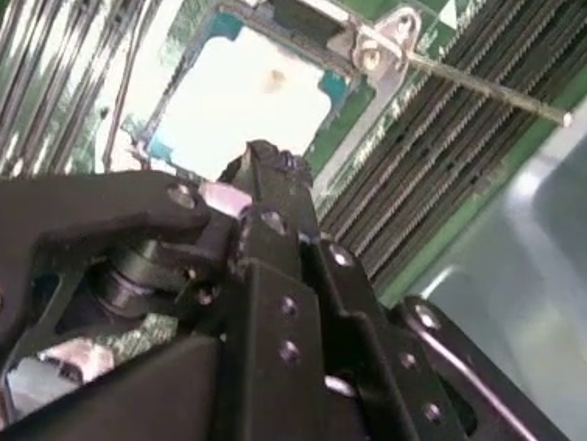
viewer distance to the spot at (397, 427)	0.084m.
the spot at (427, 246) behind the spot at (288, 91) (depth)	0.043m.
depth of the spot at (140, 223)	0.098m.
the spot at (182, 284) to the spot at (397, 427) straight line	0.046m.
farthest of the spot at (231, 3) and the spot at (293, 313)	The spot at (231, 3).
